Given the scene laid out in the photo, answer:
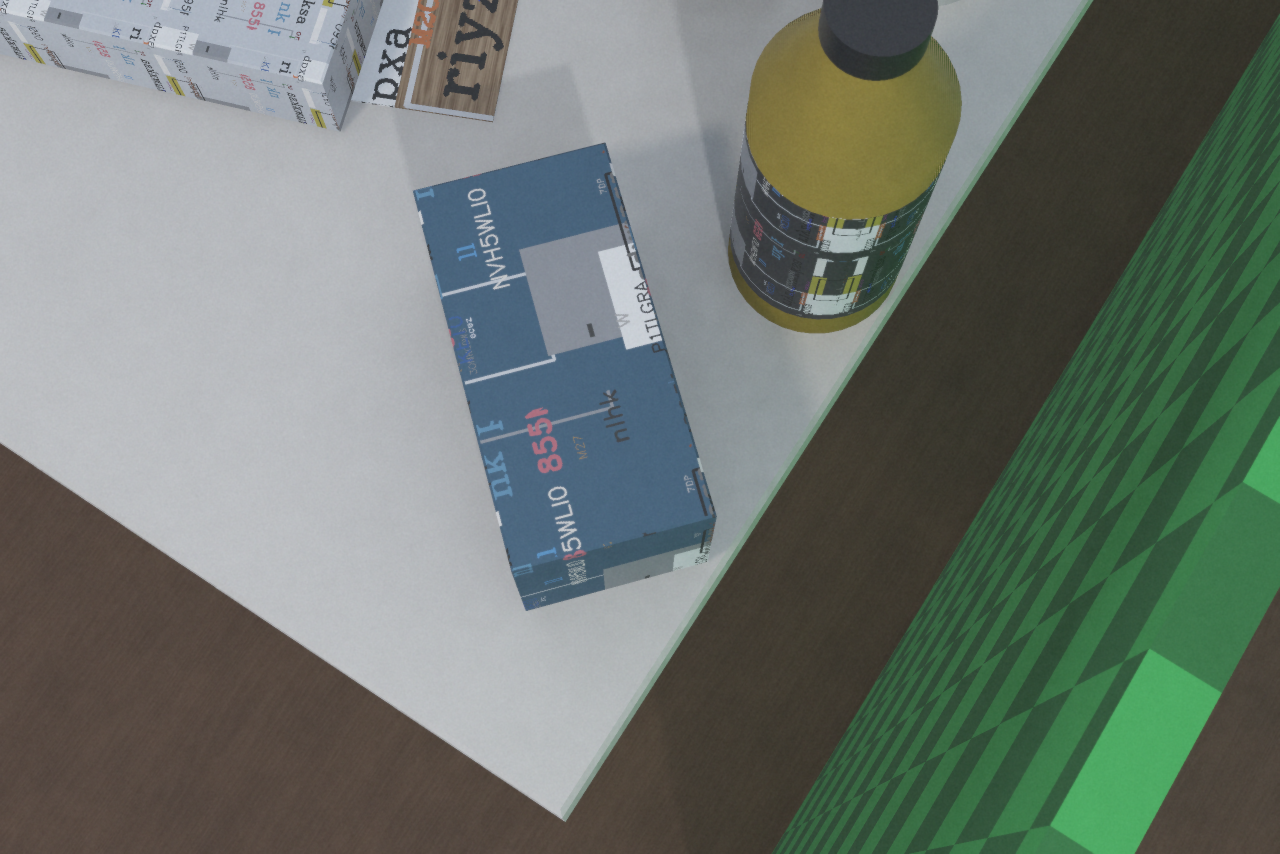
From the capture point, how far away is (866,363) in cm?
152.0

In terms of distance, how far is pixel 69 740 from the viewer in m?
1.421

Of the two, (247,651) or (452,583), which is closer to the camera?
(452,583)

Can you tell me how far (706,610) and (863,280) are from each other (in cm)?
94.2

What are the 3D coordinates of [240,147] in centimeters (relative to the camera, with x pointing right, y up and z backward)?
(-14.6, 10.2, -60.0)

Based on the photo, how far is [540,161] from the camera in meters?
0.524

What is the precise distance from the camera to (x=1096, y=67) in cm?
160.7

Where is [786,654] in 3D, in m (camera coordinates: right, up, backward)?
(0.129, -0.200, -1.444)

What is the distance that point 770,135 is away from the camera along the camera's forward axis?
0.469 m

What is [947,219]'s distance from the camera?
596 millimetres

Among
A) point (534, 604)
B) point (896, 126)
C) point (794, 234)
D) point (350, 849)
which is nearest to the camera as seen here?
point (896, 126)

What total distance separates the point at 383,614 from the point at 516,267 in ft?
0.422

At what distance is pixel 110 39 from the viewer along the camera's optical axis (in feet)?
1.881

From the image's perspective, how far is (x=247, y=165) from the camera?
1.963 feet

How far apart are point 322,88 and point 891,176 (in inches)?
8.44

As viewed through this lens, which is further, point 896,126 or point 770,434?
point 770,434

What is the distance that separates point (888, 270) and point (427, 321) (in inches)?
6.42
